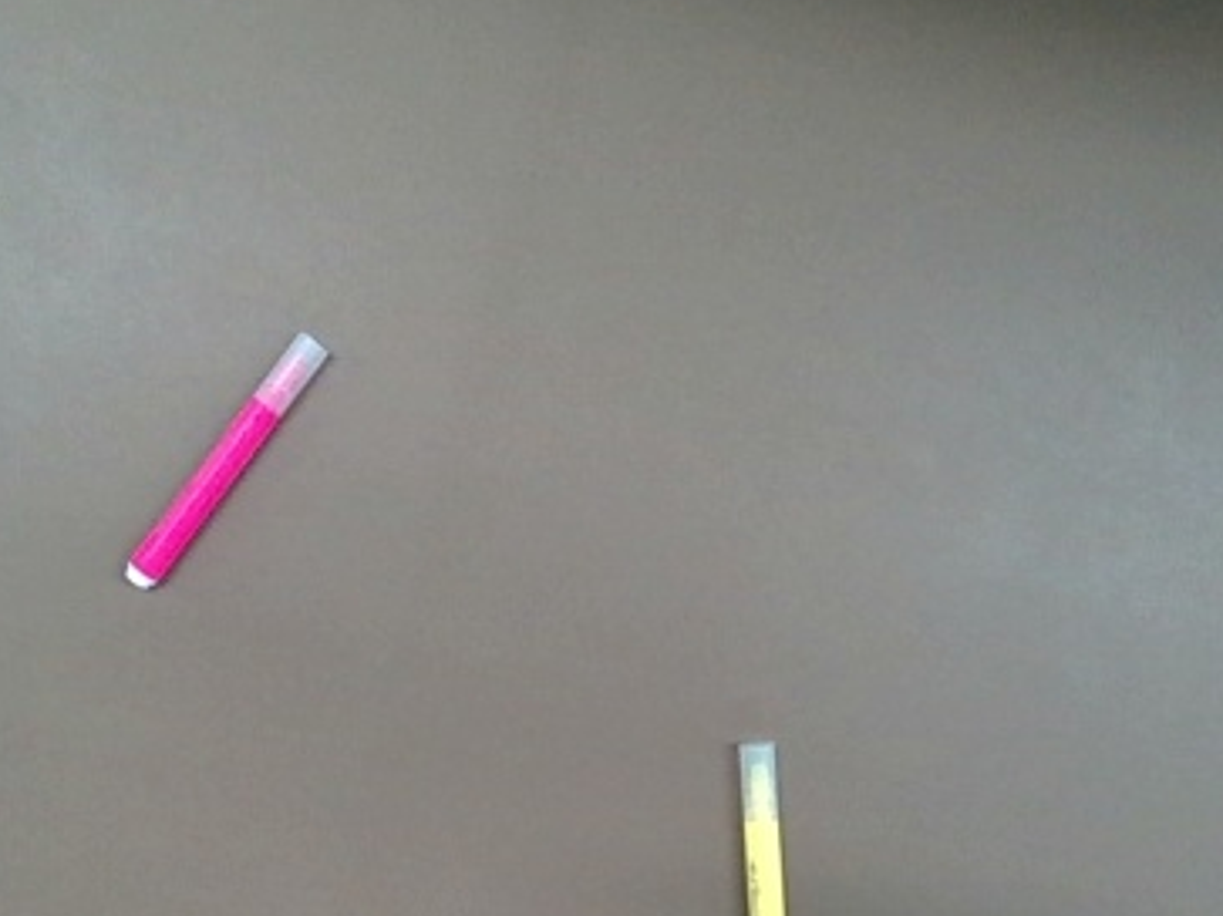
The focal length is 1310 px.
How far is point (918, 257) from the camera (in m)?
0.571
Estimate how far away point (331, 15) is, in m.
0.561
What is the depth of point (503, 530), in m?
0.585
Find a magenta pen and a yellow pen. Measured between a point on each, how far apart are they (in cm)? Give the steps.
Magenta pen: at (304, 358), depth ~ 57.2 cm
Yellow pen: at (756, 756), depth ~ 59.4 cm
Gap across the image ~ 26.9 cm
Depth gap = 59.4 - 57.2 = 2.2 cm
Straight-line distance = sqrt(gap across the image**2 + depth gap**2) = sqrt(26.9**2 + 2.2**2) = 27.0 cm
